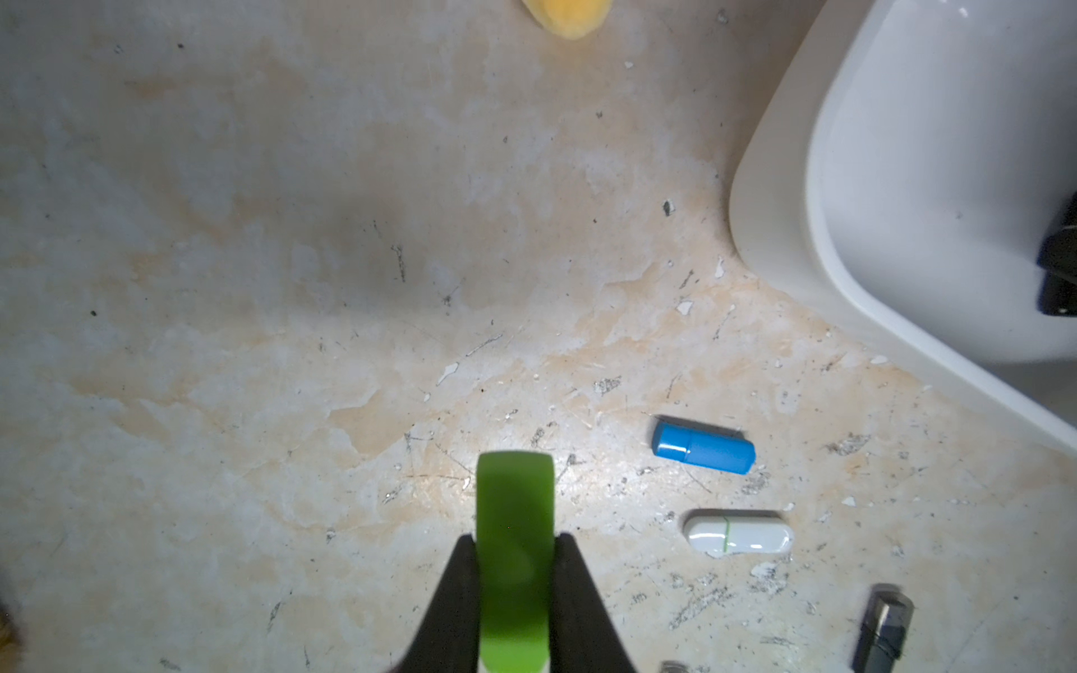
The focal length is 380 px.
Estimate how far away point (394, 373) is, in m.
0.187
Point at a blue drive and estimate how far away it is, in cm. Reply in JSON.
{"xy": [686, 445], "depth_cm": 19.0}
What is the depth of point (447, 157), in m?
0.174
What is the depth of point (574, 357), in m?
0.190
